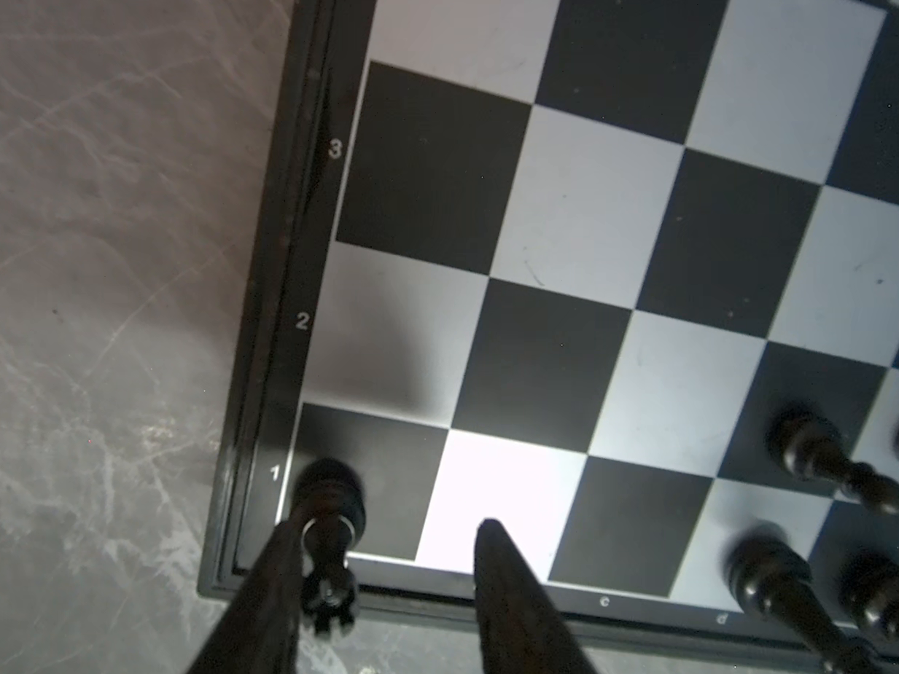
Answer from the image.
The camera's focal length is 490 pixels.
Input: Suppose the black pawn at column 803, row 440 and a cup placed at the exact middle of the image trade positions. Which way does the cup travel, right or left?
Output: Right
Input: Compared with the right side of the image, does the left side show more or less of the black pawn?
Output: Less
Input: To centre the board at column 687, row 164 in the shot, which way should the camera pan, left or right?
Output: Right
